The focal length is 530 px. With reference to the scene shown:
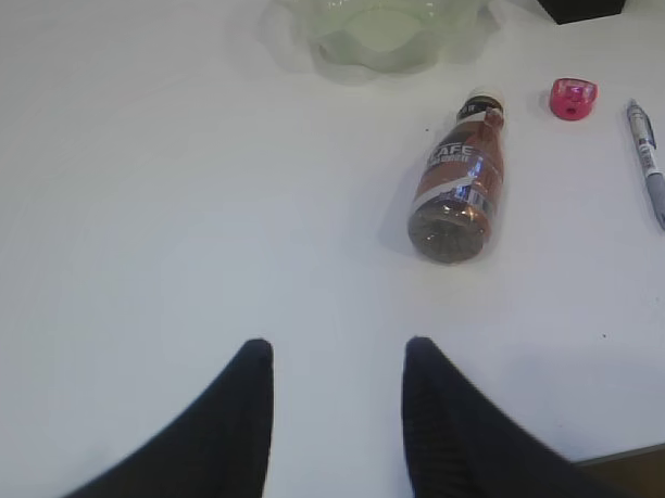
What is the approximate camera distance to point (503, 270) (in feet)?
1.290

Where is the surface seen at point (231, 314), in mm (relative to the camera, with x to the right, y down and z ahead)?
(-73, 47, 388)

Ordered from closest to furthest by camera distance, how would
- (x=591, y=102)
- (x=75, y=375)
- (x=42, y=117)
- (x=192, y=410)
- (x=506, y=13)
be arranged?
(x=192, y=410)
(x=75, y=375)
(x=591, y=102)
(x=42, y=117)
(x=506, y=13)

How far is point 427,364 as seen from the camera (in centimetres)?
10.4

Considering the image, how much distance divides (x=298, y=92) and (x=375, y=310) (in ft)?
0.849

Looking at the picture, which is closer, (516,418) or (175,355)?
(516,418)

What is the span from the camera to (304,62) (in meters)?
0.560

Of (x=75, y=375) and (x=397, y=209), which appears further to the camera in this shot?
(x=397, y=209)

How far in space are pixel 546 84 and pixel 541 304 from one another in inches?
9.68

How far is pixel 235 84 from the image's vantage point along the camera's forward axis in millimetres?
546

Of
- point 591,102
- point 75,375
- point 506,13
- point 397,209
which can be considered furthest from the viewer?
point 506,13

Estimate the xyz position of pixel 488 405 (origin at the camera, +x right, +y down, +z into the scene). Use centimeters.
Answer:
(2.6, 2.6, 9.0)

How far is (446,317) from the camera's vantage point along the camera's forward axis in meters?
0.375

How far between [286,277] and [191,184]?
5.25 inches

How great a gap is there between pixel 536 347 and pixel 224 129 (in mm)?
332

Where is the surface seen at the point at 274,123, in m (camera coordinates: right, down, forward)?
(-0.056, -0.121, 0.508)

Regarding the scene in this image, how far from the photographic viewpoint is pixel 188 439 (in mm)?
78

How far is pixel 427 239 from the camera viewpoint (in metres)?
0.381

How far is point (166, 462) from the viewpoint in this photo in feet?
0.238

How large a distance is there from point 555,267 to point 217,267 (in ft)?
0.826

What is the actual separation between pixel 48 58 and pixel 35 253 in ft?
0.922

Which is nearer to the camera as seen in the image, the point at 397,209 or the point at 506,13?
the point at 397,209

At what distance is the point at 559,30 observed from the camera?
1.833ft
